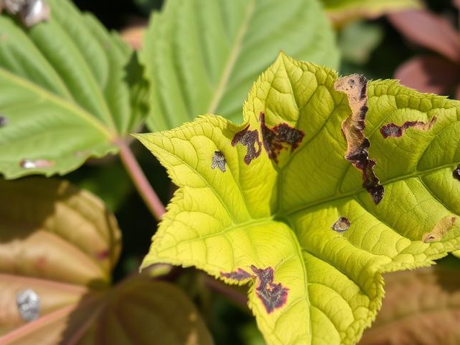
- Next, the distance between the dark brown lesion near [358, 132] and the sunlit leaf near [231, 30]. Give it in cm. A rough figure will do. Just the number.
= 6
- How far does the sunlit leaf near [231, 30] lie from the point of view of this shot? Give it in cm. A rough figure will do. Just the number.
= 18
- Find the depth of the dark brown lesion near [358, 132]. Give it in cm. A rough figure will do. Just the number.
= 13
